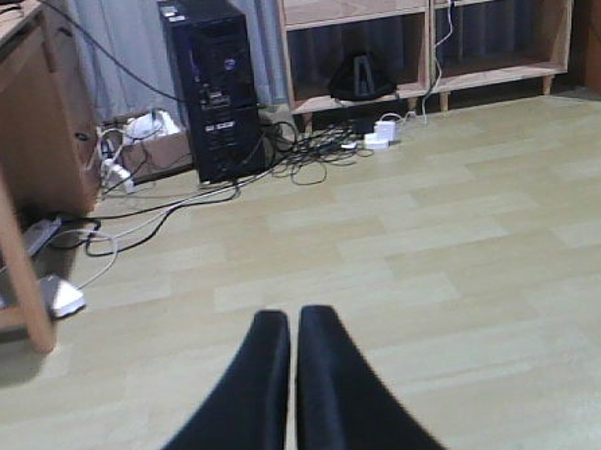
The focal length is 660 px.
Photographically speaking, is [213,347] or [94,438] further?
[213,347]

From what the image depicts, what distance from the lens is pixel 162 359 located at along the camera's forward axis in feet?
5.199

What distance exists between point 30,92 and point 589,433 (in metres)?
1.805

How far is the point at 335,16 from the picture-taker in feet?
8.263

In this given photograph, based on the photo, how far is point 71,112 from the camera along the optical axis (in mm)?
2228

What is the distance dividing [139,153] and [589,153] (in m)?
1.595

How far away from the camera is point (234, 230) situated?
209.7cm

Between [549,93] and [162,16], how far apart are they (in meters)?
1.650

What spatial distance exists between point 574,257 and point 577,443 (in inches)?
25.44

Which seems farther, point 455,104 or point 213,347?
point 455,104

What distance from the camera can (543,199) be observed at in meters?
2.061

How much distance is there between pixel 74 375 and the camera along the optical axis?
61.91 inches

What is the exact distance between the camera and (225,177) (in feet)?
7.944

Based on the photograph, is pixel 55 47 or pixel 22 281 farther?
pixel 55 47

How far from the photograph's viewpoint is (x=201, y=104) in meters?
2.273

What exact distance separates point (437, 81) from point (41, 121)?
1585 millimetres

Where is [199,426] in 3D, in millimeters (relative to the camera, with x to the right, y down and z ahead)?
(-12, 24, 81)

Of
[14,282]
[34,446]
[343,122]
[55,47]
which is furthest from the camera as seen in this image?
[343,122]

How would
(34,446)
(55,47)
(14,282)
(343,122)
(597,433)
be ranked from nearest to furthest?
(597,433) → (34,446) → (14,282) → (55,47) → (343,122)

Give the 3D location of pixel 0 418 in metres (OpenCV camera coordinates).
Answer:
(-0.647, 0.417, 1.473)

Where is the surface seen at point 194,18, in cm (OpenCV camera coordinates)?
(-35.3, -68.9, 218.9)

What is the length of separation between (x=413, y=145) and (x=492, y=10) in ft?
2.929

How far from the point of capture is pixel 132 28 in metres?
2.808
